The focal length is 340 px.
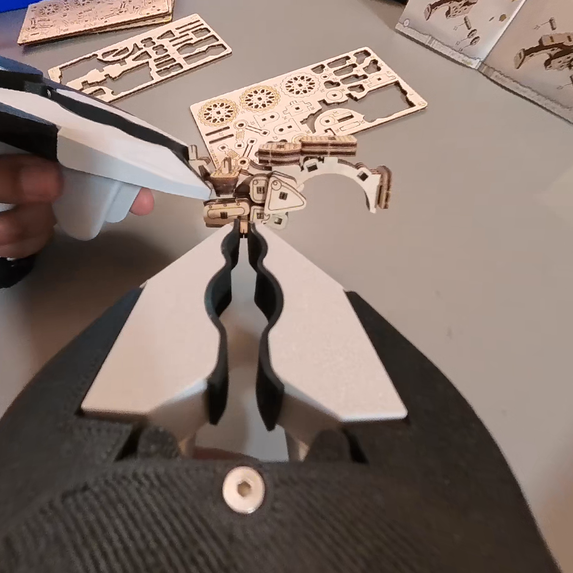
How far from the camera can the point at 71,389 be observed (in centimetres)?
6.5

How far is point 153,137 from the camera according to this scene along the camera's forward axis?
0.153 metres

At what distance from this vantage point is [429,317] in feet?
0.635

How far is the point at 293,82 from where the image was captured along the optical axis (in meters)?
0.275

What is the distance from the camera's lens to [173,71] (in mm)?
289

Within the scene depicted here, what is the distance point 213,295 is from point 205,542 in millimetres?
58

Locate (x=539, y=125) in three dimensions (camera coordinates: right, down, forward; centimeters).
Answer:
(17.3, -11.4, 25.1)

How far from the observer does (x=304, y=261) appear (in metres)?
0.107

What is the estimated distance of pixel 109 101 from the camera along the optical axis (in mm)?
272

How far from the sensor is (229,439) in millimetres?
168

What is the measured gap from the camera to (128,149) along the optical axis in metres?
0.131

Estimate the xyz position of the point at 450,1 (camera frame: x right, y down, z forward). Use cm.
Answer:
(12.9, -23.0, 26.9)

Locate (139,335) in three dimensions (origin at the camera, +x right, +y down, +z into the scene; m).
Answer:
(-0.035, 0.011, 0.078)

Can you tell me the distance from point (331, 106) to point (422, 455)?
26.5 centimetres

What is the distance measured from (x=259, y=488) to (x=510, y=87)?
32.5cm
